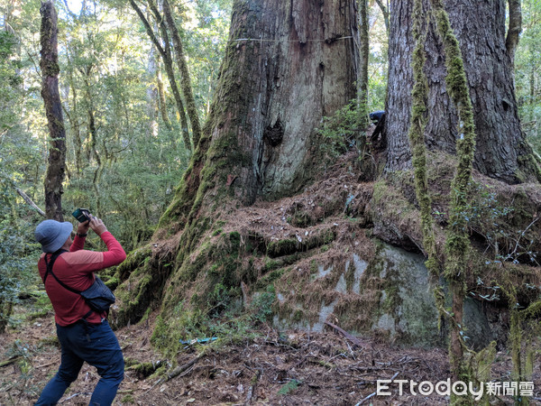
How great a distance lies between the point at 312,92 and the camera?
749 cm

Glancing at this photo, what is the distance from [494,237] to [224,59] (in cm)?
603

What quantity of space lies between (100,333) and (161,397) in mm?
1186

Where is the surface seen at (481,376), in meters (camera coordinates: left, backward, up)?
(-1.59, -2.71, -1.31)

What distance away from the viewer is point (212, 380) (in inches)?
164

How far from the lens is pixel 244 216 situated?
20.5ft

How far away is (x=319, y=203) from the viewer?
238 inches

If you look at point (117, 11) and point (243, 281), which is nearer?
point (243, 281)

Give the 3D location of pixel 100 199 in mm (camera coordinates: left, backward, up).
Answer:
(6048, -12789, 112)

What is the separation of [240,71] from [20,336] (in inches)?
254

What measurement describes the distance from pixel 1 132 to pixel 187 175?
5.05 metres

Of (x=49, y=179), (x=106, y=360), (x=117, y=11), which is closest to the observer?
(x=106, y=360)

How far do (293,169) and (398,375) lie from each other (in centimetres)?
427

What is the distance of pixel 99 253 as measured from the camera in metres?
3.56

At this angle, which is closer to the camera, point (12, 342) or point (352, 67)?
point (12, 342)

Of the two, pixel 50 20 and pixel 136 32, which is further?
pixel 136 32

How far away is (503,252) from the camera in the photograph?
4.09 meters

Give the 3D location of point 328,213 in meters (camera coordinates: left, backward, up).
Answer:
(-0.96, -5.91, -0.17)

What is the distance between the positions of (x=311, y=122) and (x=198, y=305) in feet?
13.7

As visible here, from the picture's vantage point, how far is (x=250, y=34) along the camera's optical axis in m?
7.49

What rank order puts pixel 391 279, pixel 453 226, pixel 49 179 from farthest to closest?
pixel 49 179
pixel 391 279
pixel 453 226

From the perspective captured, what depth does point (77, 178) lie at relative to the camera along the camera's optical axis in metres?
15.2

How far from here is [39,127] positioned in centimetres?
2381
